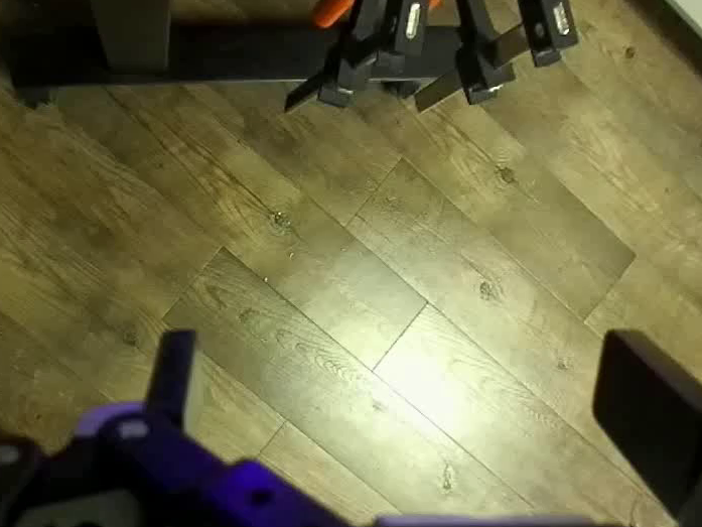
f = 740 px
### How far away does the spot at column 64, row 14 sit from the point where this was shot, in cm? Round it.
Its depth is about 114 cm.

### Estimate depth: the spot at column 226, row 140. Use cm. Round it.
122 cm.

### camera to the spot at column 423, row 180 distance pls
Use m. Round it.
That's 1.32 m.

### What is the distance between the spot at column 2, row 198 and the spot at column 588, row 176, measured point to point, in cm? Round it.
About 102 cm, straight-line.

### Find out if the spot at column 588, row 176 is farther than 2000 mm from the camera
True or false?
False.

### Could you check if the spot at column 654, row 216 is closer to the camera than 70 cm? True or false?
False.

